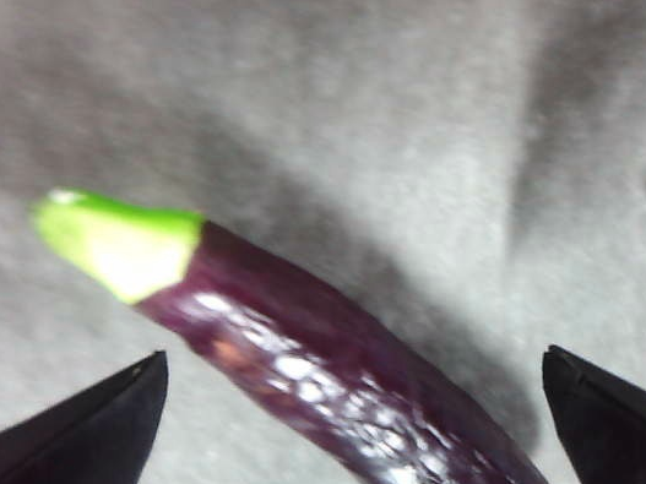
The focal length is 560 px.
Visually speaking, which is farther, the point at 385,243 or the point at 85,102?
the point at 385,243

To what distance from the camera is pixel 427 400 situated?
141mm

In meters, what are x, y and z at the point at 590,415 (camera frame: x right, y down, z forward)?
(0.053, 0.034, 0.107)

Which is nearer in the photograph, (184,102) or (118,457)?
(118,457)

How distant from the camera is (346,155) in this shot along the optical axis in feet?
0.48

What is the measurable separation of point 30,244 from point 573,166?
5.75 inches

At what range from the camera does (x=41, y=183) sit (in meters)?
0.14

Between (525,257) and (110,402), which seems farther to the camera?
(525,257)

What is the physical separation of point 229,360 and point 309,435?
0.096ft

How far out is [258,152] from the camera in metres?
0.14

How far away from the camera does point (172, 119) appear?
0.456 feet

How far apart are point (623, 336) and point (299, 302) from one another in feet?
0.38

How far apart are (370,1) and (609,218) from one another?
0.09 meters

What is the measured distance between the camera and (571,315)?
0.17 m

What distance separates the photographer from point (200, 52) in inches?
5.28

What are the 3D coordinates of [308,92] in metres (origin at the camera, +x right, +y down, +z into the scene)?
(-0.004, -0.037, 0.139)

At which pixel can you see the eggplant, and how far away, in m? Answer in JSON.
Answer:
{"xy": [348, 402], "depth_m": 0.134}

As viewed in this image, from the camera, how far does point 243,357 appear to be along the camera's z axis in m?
0.13
